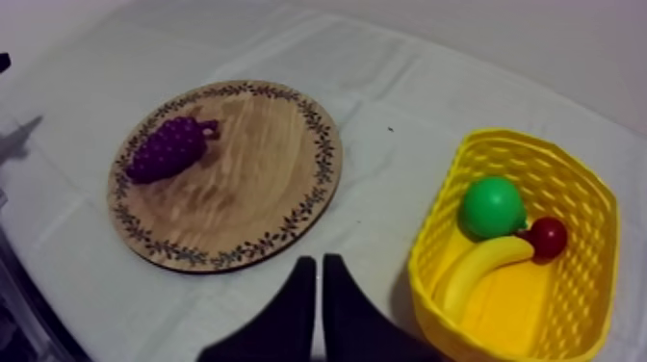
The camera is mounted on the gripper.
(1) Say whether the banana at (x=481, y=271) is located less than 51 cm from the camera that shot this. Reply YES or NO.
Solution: YES.
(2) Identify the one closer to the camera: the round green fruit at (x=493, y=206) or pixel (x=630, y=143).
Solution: The round green fruit at (x=493, y=206).
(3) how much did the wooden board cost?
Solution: Can't tell the price of the board from a photo.
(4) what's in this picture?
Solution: A gripper over a white-covered surface, with a purple bunch of grapes on a round wooden board and a yellow basket holding a banana, a round green item and a small red one.
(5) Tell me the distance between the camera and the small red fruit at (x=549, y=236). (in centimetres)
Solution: 35.0 cm.
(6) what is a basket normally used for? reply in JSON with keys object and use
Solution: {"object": "basket", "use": "holding and carrying items"}
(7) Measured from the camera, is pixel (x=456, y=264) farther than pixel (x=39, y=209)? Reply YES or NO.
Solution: NO.
